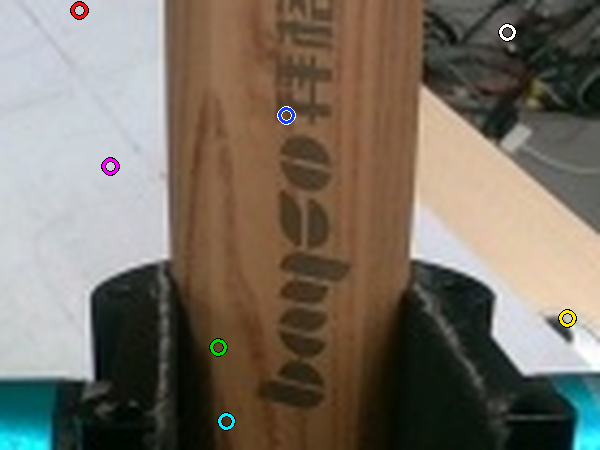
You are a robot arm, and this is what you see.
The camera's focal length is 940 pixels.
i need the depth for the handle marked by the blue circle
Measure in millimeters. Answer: 87 mm
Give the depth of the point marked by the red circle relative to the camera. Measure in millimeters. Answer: 758 mm
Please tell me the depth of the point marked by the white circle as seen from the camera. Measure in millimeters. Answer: 1875 mm
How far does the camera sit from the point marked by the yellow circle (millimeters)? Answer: 566 mm
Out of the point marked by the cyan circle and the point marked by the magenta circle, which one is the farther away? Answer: the point marked by the magenta circle
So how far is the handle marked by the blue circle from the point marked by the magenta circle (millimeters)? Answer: 557 mm
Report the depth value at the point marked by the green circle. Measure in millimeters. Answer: 92 mm
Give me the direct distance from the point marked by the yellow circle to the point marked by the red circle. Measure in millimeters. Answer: 446 mm
